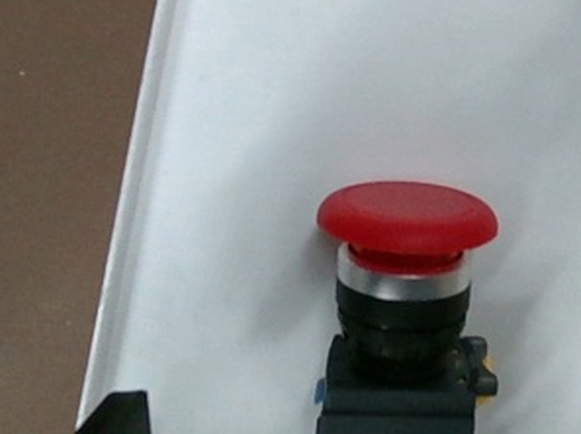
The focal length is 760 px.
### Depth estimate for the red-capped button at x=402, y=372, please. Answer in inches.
About 6.3 in.

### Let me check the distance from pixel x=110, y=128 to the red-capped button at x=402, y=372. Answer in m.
About 0.217 m.

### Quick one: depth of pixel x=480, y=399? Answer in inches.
About 6.5 in.

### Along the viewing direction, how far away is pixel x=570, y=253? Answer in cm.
About 17.9 cm.

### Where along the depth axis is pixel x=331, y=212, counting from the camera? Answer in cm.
About 15.9 cm.

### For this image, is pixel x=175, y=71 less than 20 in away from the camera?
Yes.

